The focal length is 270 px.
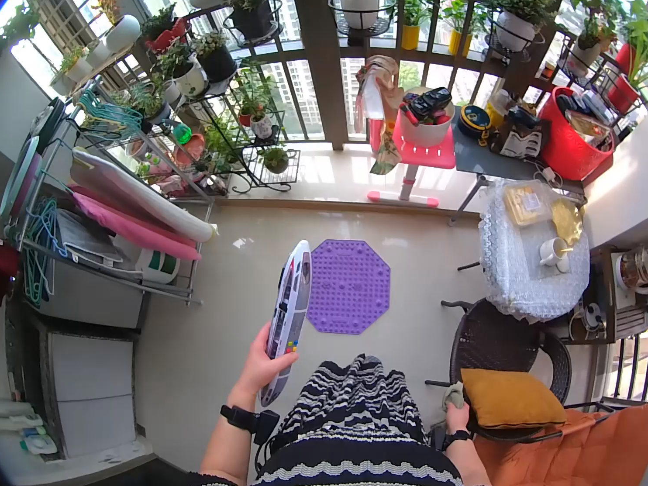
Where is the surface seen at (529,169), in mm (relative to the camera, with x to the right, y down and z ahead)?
(965, -349, 968)

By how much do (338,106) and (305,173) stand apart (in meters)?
0.712

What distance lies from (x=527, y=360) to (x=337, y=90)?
5.048 ft

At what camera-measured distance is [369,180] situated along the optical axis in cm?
204.2

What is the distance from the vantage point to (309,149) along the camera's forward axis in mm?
1622

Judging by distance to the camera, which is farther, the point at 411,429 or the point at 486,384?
the point at 486,384

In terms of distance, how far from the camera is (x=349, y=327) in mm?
1361

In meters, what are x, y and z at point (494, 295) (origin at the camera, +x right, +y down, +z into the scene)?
(0.621, 0.195, 0.833)

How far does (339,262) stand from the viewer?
4.905 feet

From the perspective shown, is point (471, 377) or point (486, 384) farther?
point (471, 377)

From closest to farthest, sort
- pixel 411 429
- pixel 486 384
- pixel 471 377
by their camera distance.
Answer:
pixel 411 429, pixel 486 384, pixel 471 377

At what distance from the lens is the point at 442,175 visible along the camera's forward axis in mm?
1730

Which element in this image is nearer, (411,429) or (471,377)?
(411,429)

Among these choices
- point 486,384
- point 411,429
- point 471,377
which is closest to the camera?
point 411,429

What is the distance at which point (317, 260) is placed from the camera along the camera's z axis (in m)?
1.493

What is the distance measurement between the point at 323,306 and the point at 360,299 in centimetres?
19.9

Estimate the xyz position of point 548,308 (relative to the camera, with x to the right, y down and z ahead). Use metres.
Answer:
(0.832, 0.253, 0.722)

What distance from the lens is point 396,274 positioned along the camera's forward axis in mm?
1684

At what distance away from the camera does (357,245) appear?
4.909 feet

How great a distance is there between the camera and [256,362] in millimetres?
422

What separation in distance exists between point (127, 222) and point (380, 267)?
1.224 metres

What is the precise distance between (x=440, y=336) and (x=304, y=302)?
3.678ft

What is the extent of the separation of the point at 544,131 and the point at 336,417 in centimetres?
127.5
